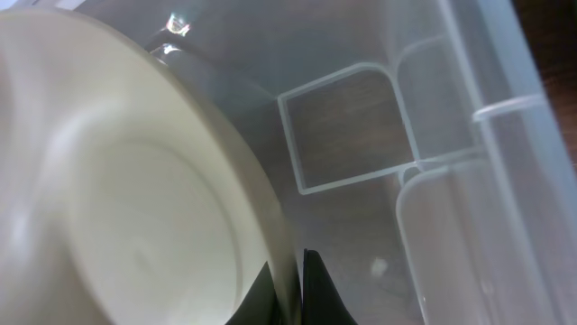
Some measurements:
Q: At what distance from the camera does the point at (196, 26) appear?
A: 24.8 cm
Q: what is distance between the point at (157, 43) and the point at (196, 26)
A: 4.6 cm
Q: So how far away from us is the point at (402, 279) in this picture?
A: 17.1 cm
